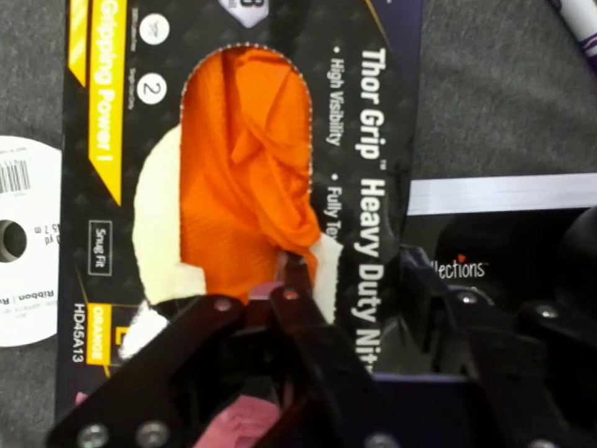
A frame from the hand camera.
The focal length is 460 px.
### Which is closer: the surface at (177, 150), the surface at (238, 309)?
The surface at (238, 309).

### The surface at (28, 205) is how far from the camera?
0.211 m.

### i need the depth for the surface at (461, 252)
0.242 m.

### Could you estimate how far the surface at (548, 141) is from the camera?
0.261 m.

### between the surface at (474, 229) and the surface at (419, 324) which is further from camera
The surface at (474, 229).

